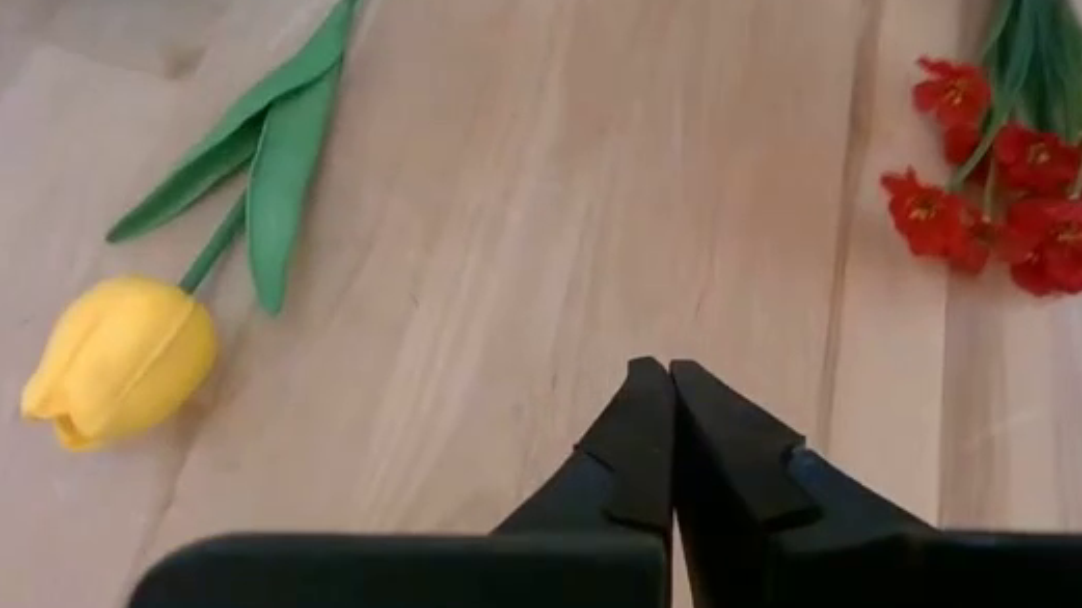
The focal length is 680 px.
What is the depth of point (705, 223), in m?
0.246
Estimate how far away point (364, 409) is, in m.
0.205
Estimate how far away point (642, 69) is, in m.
0.262
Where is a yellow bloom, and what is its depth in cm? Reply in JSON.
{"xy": [131, 347], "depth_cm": 16.9}
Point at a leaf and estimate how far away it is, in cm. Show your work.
Location: (298, 113)
Endpoints: (252, 174), (307, 188)
Span in the image = √((307 − 252)² + (188 − 174)²) = 57 px
Physical span ≈ 1.7 cm
Distance from the camera = focal length × physical span / span in the image = 680 × 1.7 / 57 = 20.3 cm
